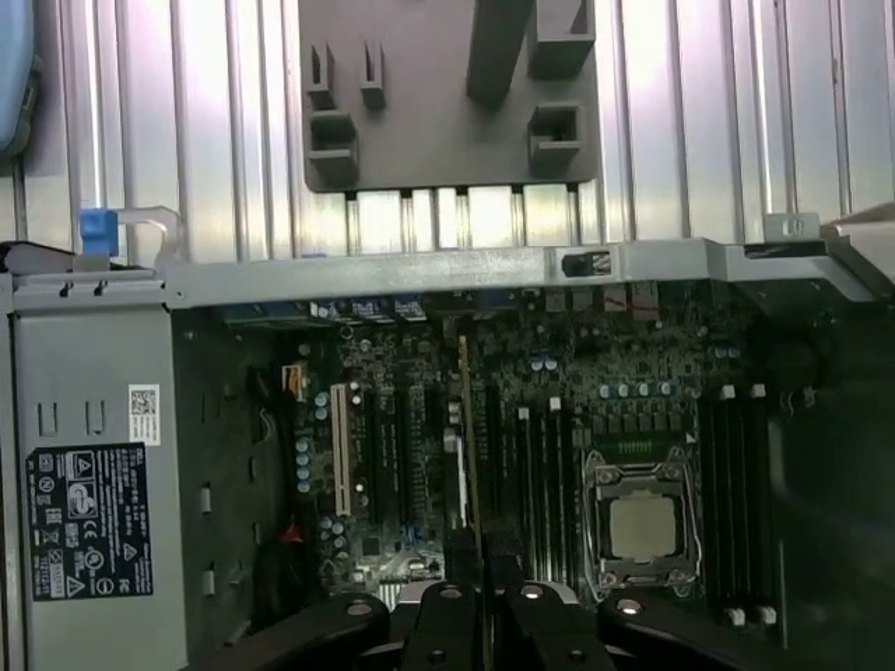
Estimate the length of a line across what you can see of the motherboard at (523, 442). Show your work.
True size ≈ 27.6 cm
Opposite edges: (296, 444), (705, 442)
Apparent size = √((705 − 296)² + (444 − 442)²) = 409 px
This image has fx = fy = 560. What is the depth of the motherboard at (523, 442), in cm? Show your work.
Depth = focal length × true size ÷ apparent size = 560 × 27.6 ÷ 409 = 37.8 cm
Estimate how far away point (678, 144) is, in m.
0.395
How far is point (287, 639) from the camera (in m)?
0.096
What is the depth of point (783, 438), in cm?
36.2
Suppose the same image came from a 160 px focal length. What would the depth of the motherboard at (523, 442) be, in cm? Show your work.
Depth = focal length × true size ÷ apparent size = 160 × 27.6 ÷ 409 = 10.8 cm
